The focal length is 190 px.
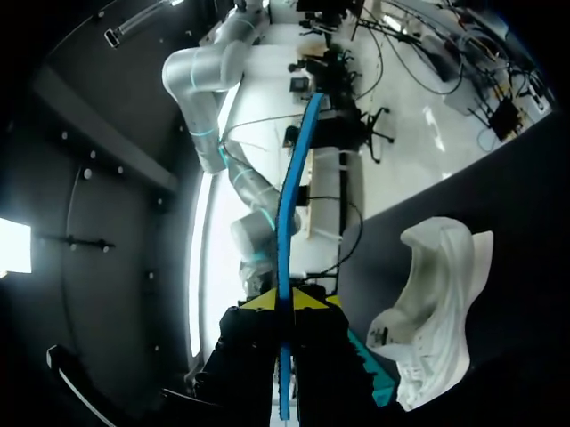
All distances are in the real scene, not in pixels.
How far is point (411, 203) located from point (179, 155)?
3.724 m

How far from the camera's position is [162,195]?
280.0cm

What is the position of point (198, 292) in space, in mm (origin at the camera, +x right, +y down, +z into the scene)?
(-1475, 1248, 2761)

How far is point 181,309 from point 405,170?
391.0cm

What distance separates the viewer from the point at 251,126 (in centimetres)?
352.3

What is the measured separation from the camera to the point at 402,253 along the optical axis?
343 mm

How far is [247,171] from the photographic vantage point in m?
0.534

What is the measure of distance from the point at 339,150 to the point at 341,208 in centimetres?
109.3

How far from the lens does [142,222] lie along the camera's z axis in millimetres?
2326

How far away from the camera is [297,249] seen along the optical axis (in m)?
3.105

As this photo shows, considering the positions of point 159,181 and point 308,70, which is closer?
point 159,181

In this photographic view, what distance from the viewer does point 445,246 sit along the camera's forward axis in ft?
0.443

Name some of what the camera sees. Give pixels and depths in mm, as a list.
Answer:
- insole (287, 214): 98 mm

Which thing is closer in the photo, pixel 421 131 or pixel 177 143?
pixel 421 131

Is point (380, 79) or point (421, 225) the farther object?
point (380, 79)

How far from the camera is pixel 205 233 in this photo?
3.167 meters

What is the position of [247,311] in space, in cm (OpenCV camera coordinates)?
(-1.9, 4.5, 8.2)

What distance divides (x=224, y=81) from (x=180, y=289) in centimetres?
343.7
